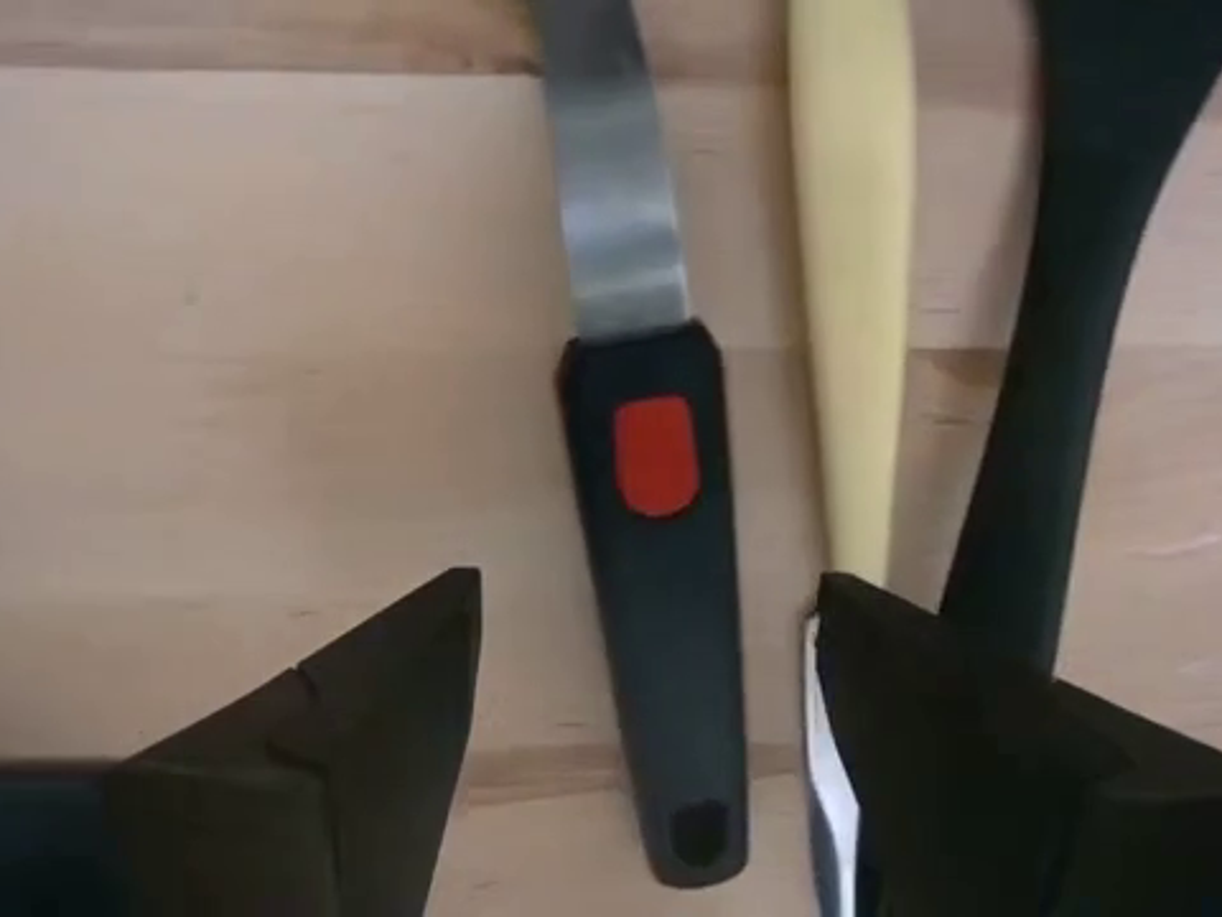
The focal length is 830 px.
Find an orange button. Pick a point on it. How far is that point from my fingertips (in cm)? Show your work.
Where the fingertips would meet: at (663, 606), depth ≈ 10.9 cm
Orange button: at (655, 449), depth ≈ 13.2 cm
Ahead = object depth − fingertip depth = 13.2 − 10.9 = 2.3 cm
Right of the fingertips ≈ 0.1 cm
Down from the fingertips ≈ -2.1 cm
Distance = √(ahead² + right² + down²) = √(2.3² + 0.1² + (-2.1)²) = 3.1 cm
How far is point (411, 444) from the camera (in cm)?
15.5
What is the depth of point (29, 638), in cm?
15.9
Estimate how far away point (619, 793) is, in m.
0.181
